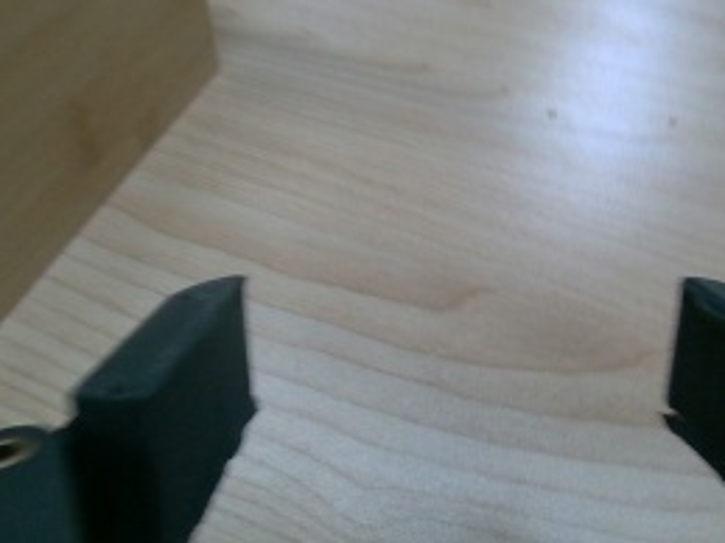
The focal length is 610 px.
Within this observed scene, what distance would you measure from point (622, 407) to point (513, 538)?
0.047 meters

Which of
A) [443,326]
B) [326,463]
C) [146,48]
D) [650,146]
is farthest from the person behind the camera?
[650,146]

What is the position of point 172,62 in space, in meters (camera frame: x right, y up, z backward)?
(-0.062, 0.069, -0.206)

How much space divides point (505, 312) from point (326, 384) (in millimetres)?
55

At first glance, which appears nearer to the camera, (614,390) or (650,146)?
(614,390)

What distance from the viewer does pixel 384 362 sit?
0.162 meters

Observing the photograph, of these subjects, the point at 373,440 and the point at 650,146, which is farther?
the point at 650,146

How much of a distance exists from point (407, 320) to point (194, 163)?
0.296 feet

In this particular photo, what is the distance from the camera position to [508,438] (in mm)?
150

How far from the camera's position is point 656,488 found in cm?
14.3

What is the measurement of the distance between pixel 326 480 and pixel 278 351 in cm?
3.7

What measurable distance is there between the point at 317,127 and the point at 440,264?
0.072 metres

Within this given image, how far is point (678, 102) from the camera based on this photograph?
23.4 cm

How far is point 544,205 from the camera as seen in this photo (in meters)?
0.197

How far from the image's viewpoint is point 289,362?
0.162 meters

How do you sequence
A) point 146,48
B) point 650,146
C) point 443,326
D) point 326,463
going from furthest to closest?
point 650,146, point 146,48, point 443,326, point 326,463

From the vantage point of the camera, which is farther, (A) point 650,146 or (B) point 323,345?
(A) point 650,146

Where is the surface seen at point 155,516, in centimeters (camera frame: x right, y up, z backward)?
(-2.2, -2.7, -6.7)

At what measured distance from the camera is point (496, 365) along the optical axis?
0.531ft

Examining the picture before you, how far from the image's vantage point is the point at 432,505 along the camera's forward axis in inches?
5.51

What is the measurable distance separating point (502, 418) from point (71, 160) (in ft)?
0.447

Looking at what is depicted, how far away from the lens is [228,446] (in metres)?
0.086

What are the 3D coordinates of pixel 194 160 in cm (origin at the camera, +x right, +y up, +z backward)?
(-5.5, 3.6, -20.5)
